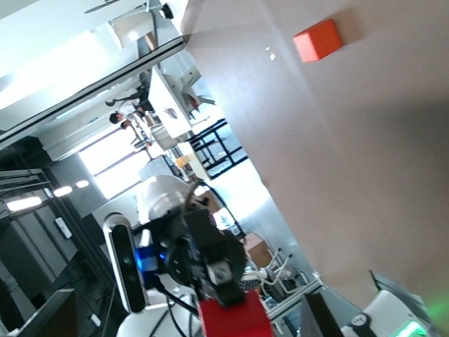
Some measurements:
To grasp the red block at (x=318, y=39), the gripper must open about 67 millimeters.
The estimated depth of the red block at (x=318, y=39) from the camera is 604 millimeters.
